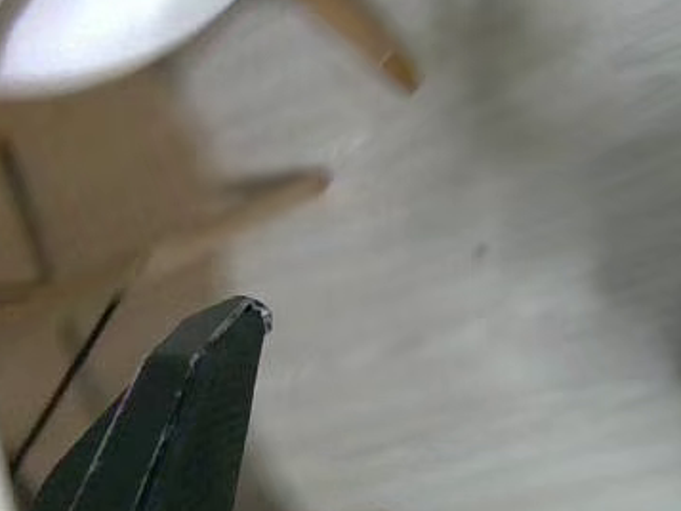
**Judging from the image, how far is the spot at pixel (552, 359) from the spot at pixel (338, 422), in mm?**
approx. 223 millimetres

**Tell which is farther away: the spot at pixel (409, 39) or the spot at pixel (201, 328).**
the spot at pixel (409, 39)

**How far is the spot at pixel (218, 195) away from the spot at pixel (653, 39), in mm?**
approx. 443 millimetres

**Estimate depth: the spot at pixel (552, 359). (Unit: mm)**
approx. 678 millimetres

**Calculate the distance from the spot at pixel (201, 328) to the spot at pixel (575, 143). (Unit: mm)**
approx. 595 millimetres

